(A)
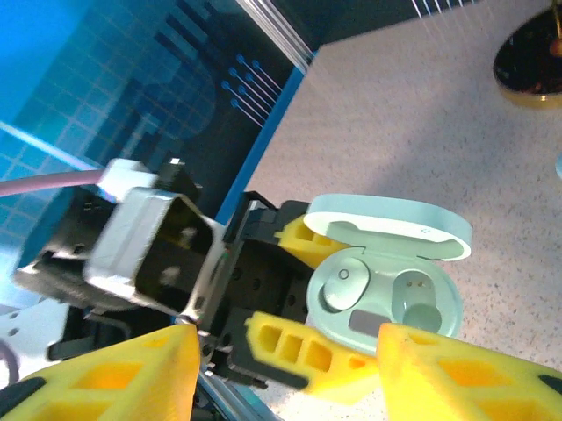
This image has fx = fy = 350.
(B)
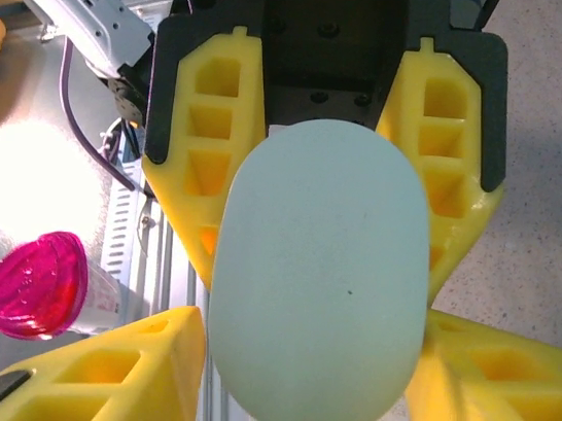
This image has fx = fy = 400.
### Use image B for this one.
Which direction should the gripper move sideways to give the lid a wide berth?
Right.

